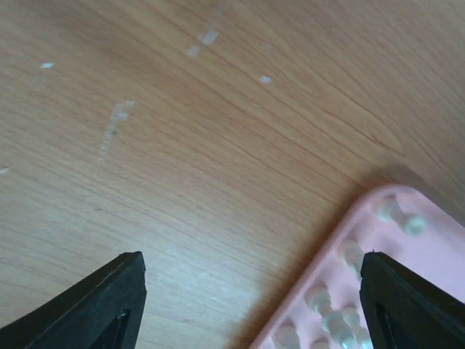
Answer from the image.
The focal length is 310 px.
**Tell me the along-axis distance from the gripper's tips to the pink tray at (444, 255).
A: 23.3 centimeters
B: 11.5 centimeters**
B

**In order to align with the pink tray at (444, 255), should the arm translate left or right?
A: right
B: left**
A

